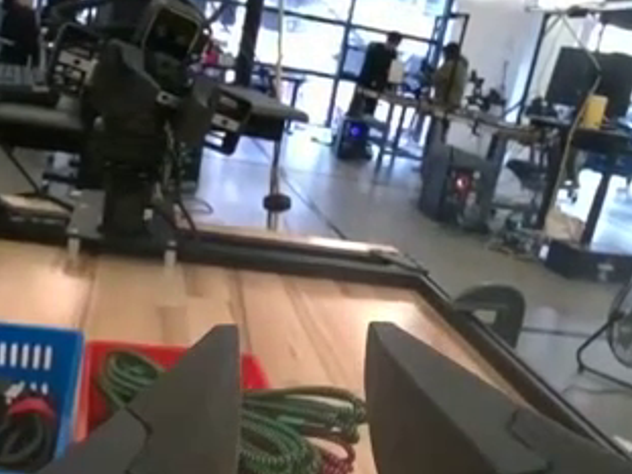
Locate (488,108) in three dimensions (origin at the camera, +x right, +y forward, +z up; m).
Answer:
(1.231, 4.924, 0.927)

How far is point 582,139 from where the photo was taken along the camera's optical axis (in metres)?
4.212

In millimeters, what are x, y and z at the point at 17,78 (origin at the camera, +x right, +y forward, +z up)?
(-624, 1315, 332)

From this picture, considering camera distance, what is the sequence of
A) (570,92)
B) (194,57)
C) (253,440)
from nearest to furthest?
1. (253,440)
2. (194,57)
3. (570,92)

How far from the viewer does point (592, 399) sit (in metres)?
2.751

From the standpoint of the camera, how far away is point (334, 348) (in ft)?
2.027

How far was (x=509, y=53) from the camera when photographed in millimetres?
5102

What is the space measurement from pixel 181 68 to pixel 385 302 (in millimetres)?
357

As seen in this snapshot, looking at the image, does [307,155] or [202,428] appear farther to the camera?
[307,155]

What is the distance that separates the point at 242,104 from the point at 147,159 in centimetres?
15.9

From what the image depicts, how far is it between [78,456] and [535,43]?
5433 mm

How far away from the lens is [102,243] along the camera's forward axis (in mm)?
710

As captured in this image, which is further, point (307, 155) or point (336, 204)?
point (307, 155)

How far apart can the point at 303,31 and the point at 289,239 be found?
4.393m

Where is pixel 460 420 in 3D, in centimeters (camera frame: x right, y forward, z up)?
(1.6, 7.4, -2.0)

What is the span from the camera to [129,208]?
725 millimetres

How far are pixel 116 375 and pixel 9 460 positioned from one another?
86 millimetres

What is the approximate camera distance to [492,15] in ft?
16.601

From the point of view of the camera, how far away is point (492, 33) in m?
5.084

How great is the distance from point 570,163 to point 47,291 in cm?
417.3

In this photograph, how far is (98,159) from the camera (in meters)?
0.704

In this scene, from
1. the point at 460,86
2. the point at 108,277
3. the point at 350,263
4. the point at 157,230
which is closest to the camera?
the point at 108,277

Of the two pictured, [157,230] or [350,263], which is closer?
[157,230]
